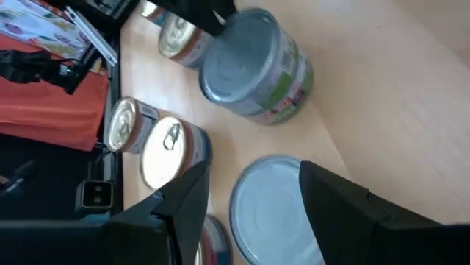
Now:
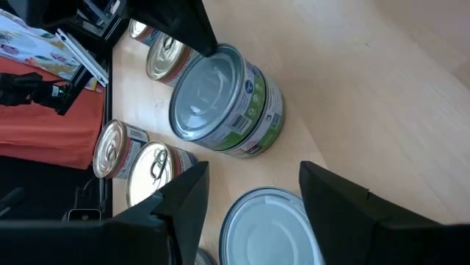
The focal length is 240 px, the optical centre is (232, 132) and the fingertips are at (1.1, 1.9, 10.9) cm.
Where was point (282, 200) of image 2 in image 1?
[293, 167]
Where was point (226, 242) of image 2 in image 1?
[236, 208]
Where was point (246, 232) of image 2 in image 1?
[255, 199]
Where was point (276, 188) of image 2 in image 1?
[289, 155]
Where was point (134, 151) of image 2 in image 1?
[146, 126]
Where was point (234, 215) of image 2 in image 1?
[243, 182]
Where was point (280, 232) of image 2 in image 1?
[289, 198]
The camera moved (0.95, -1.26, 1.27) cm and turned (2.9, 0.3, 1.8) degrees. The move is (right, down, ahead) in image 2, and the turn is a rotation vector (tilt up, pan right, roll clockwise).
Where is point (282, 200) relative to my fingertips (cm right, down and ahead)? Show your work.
In image 1: (293, 167)
Lens distortion: small
Without the rotation = (293, 167) rotated by (-2.9, -0.3, -1.8) degrees = (293, 178)
Shift in y = 178 − 200 = -22 px
Pixels from centre = 178 − 132 = 46 px
Depth = (focal length × move down − pixels from centre × move ahead) / shift = (240 × (-1.26) − 46 × 1.27) / (-22) = (-302.4 − 58.42) / (-22) = -360.82 / (-22) = 16.4 cm
Right of the camera = (x − centre x) × depth / focal length = (282 − 232) × 16.4 / 240 = 3.4 cm
Down from the camera = (y − centre y) × depth / focal length = (200 − 132) × 16.4 / 240 = 4.6 cm
Offset = (right, down, depth) − fingertips = (3.4, 4.6, 16.4) − (1.1, 1.9, 10.9) = (2.3, 2.7, 5.5) cm
Would the fingertips close on that exact spot? no
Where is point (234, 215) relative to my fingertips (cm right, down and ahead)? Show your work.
In image 1: (243, 182)
Lens distortion: small
Without the rotation = (243, 182) rotated by (-2.9, -0.3, -1.8) degrees = (244, 194)
Shift in y = 194 − 215 = -21 px
Pixels from centre = 194 − 132 = 62 px
Depth = (focal length × move down − pixels from centre × move ahead) / shift = (240 × (-1.26) − 62 × 1.27) / (-21) = (-302.4 − 78.74) / (-21) = -381.14 / (-21) = 18.1 cm
Right of the camera = (x − centre x) × depth / focal length = (234 − 232) × 18.1 / 240 = 0.2 cm
Down from the camera = (y − centre y) × depth / focal length = (215 − 132) × 18.1 / 240 = 6.3 cm
Offset = (right, down, depth) − fingertips = (0.2, 6.3, 18.1) − (1.1, 1.9, 10.9) = (-0.9, 4.4, 7.2) cm
Would the fingertips close on that exact spot? no
